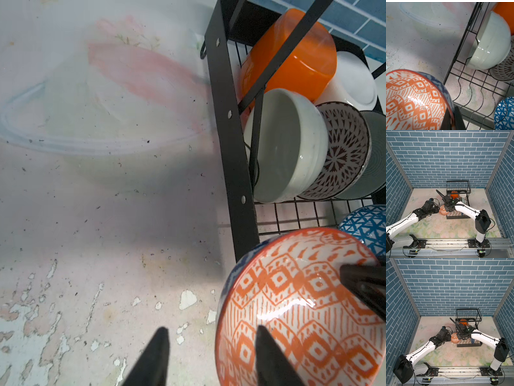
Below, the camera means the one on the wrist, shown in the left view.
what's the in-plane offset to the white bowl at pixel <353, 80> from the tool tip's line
right: 21.2cm; up: 10.0cm
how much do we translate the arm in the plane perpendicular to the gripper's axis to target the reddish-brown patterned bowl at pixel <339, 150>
right: 15.1cm; up: 2.8cm
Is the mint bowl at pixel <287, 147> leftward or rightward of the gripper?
right
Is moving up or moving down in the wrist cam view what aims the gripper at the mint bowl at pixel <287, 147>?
up
